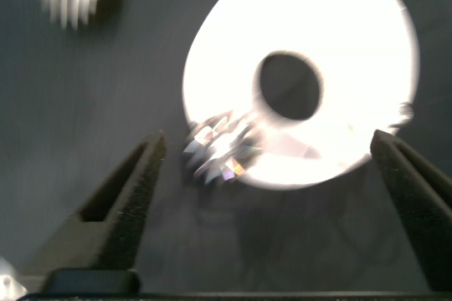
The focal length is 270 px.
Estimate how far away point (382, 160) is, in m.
0.114
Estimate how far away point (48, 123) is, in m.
0.211
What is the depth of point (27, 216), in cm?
23.3
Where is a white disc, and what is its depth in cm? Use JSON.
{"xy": [350, 36], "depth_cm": 16.3}
